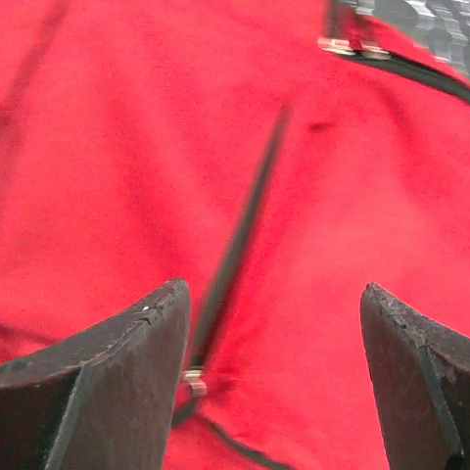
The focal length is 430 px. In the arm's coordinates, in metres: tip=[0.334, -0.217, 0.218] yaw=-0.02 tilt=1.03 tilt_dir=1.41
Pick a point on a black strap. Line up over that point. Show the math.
Black strap: at (219, 291)
Where the gripper would land: (232, 293)
Error right in the picture: about -0.008 m
Error up in the picture: about 0.001 m
Picture right, in the arm's axes = (cos(yaw), sin(yaw)) = (cos(-0.02), sin(-0.02)) = (1.000, -0.020)
Picture up, in the arm's axes = (-sin(yaw), cos(yaw)) = (0.020, 1.000)
Move = error right * picture right + error up * picture up = -0.008 * (1.000, -0.020) + 0.001 * (0.020, 1.000) = (-0.008, 0.001) m
New position = tip + move = (0.334, -0.217) + (-0.008, 0.001) = (0.326, -0.216) m
Distance to move = sqrt((-0.008)^2 + 0.001^2) = 0.008 m
Already lined up (within 0.02 m)? 0.008 < 0.02, so yes
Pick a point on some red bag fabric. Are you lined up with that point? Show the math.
Red bag fabric: at (110, 102)
Where the gripper would land: (232, 293)
Error right in the picture: about -0.079 m
Error up in the picture: about 0.117 m
Picture right, in the arm's axes = (cos(yaw), sin(yaw)) = (cos(-0.02), sin(-0.02)) = (1.000, -0.020)
Picture up, in the arm's axes = (-sin(yaw), cos(yaw)) = (0.020, 1.000)
Move = error right * picture right + error up * picture up = -0.079 * (1.000, -0.020) + 0.117 * (0.020, 1.000) = (-0.077, 0.119) m
New position = tip + move = (0.334, -0.217) + (-0.077, 0.119) = (0.257, -0.098) m
Distance to move = sqrt((-0.077)^2 + 0.119^2) = 0.142 m
Lined up (within 0.02 m)? 0.142 >= 0.02, so no
